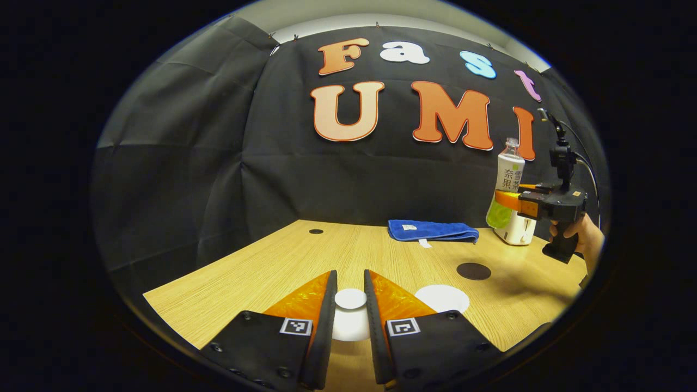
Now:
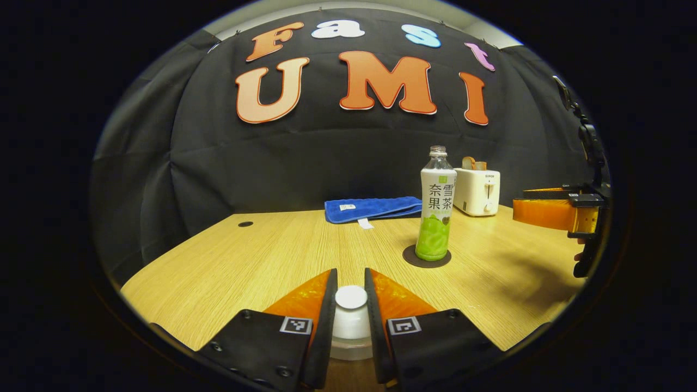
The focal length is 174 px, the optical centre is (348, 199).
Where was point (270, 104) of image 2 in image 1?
[349, 124]
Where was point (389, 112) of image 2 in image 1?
[454, 146]
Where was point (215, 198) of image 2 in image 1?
[284, 203]
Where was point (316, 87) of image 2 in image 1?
[391, 114]
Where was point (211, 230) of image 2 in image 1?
[281, 233]
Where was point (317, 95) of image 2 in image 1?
[391, 121]
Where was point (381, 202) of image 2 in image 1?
[438, 226]
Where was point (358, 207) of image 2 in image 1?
[419, 228]
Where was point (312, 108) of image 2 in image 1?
[387, 133]
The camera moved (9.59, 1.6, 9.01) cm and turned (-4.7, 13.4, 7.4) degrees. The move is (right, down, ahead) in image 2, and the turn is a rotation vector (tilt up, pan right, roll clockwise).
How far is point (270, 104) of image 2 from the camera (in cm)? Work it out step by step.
Match in image 1: (349, 124)
Lens distortion: too large to triangulate
Estimated depth ≈ 50.8 cm
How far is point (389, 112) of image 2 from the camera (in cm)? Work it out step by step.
Match in image 1: (454, 146)
Lens distortion: too large to triangulate
Estimated depth ≈ 52.9 cm
